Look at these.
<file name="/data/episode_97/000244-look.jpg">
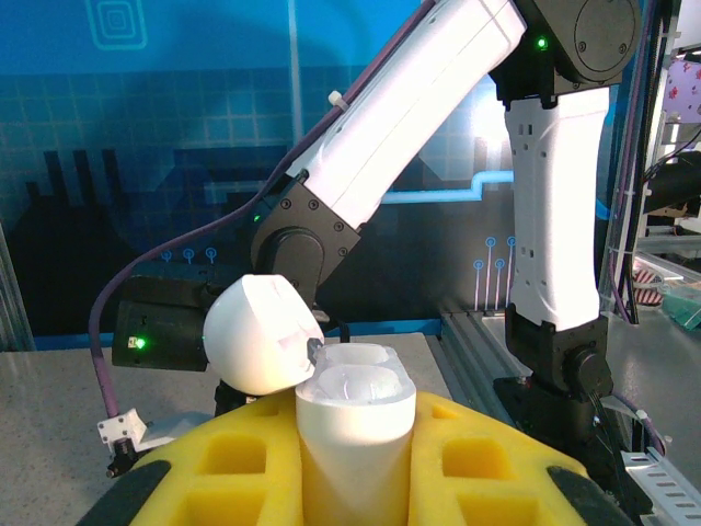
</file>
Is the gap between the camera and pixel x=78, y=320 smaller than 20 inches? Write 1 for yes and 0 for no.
0

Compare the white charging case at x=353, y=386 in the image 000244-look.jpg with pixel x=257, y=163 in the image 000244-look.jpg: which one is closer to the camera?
The white charging case at x=353, y=386 in the image 000244-look.jpg

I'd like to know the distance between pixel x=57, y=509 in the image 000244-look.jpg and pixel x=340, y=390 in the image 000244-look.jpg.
17.9 inches

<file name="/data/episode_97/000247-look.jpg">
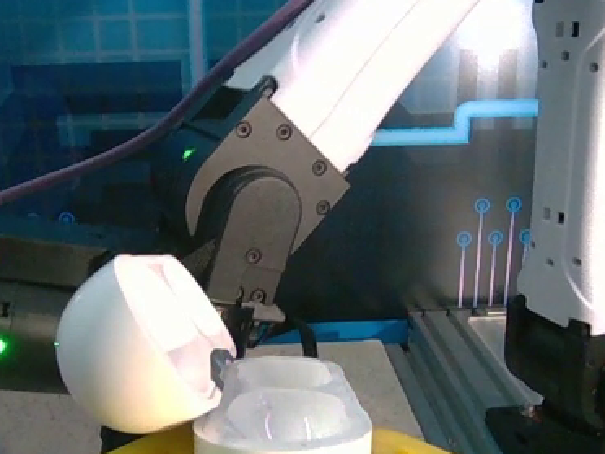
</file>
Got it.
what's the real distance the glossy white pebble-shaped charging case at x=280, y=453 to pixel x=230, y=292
7.6 inches

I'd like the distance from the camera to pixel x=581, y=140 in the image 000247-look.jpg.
13.8 inches

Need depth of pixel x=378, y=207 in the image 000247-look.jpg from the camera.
27.9 inches

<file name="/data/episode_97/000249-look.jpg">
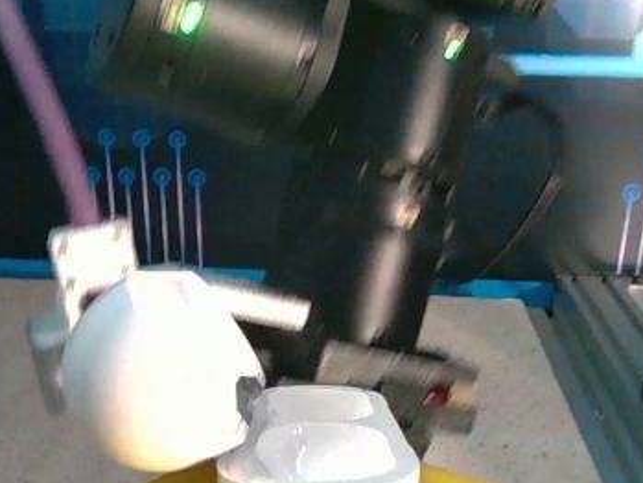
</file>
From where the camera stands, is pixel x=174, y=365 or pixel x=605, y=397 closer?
Pixel x=174, y=365

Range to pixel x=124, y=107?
27.8 inches

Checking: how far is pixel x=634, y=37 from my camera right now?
25.5 inches

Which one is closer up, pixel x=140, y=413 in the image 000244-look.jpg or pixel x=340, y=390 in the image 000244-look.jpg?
Pixel x=340, y=390 in the image 000244-look.jpg

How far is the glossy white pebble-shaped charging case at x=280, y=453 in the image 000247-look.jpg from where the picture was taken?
2.5 inches

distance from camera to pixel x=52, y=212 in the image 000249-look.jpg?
29.6 inches

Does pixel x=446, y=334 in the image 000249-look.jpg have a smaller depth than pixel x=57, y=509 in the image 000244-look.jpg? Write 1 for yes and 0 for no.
0

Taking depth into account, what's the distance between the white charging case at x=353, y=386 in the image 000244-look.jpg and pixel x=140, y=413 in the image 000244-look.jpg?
20.9 inches

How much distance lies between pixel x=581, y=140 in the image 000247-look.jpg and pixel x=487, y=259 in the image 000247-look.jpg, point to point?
15.8 inches

